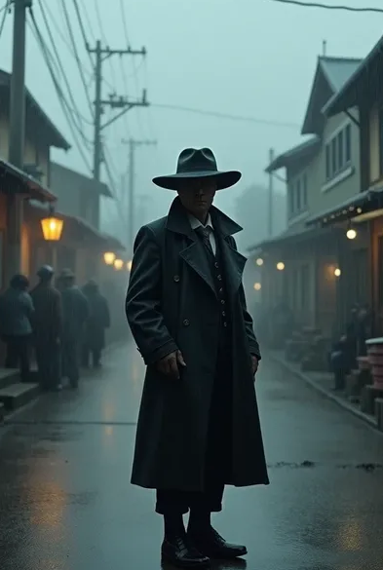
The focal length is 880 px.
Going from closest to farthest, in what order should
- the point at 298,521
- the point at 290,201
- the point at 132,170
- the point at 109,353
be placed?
1. the point at 298,521
2. the point at 109,353
3. the point at 290,201
4. the point at 132,170

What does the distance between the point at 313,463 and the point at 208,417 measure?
3738mm

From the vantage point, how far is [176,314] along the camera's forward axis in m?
4.52

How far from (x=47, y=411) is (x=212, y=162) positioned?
743 centimetres

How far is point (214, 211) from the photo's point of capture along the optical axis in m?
4.89

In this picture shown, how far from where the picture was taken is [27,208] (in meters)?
18.1

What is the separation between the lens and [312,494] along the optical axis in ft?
21.6

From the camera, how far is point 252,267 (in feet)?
176

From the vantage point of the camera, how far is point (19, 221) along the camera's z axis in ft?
50.0

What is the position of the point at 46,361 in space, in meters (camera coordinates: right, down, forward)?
(-2.31, 1.21, 13.94)

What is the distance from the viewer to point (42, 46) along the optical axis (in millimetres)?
16739

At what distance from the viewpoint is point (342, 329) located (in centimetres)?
2011

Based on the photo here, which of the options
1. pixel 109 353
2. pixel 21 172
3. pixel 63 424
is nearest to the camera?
pixel 63 424

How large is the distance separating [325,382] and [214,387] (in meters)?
11.6

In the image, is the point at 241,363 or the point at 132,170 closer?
the point at 241,363

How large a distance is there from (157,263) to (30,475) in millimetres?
3416

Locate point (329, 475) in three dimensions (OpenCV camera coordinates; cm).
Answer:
(117, 161, 742)

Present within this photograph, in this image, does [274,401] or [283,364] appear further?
[283,364]

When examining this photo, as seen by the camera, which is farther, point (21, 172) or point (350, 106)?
point (350, 106)

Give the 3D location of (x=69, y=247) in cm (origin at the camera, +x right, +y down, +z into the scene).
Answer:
(-380, -119, 2738)

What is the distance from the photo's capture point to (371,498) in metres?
6.48

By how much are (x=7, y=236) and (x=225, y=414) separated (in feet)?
37.3

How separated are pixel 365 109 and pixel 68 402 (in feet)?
29.5
